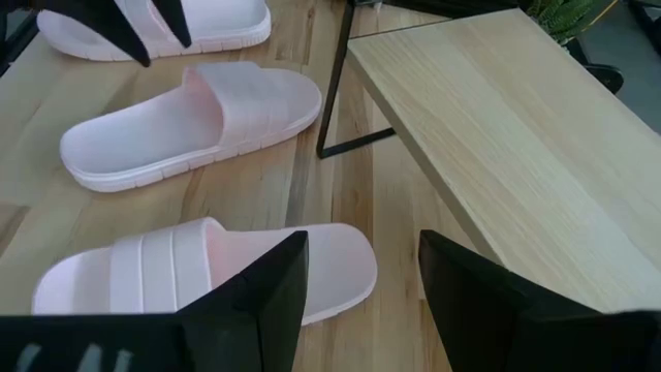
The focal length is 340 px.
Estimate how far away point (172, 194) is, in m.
0.320
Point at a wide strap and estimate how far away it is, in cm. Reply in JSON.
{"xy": [246, 92], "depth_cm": 32.4}
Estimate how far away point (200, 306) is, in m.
0.060
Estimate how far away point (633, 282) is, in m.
0.188
